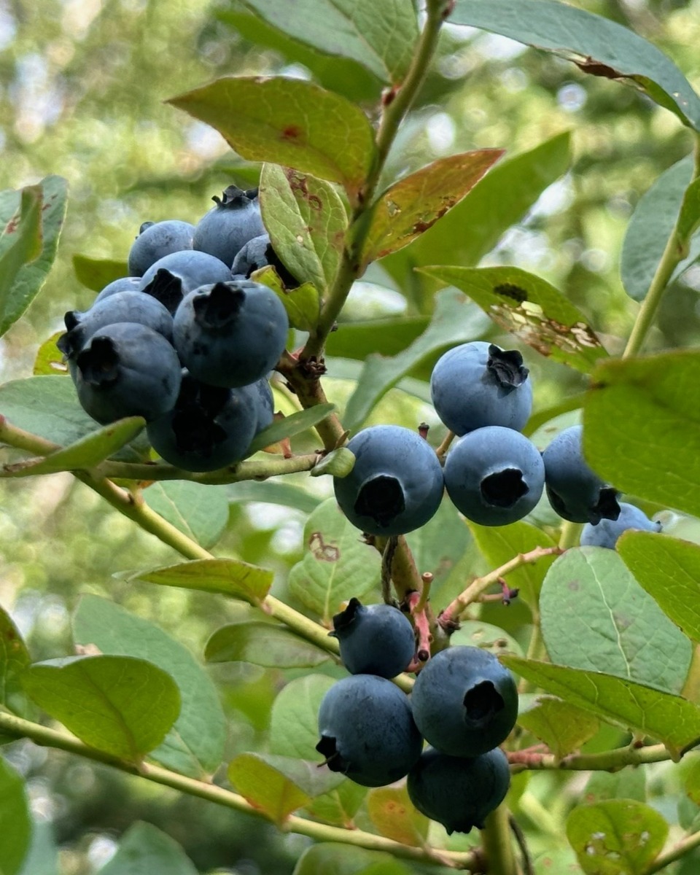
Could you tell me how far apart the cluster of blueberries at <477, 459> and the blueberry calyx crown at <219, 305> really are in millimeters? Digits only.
45
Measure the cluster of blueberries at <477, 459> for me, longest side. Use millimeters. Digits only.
42
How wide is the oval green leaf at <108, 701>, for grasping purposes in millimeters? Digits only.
13
